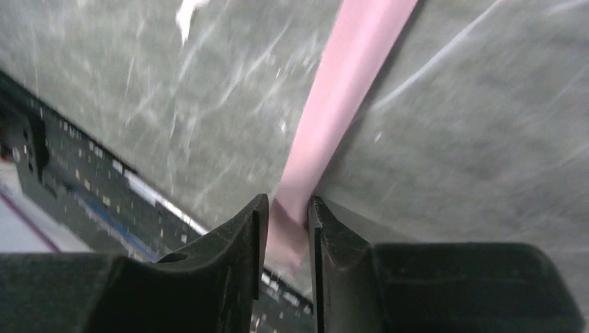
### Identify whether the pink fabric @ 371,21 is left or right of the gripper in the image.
right

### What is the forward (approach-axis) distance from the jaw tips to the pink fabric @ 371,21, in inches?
roughly 1.1 in

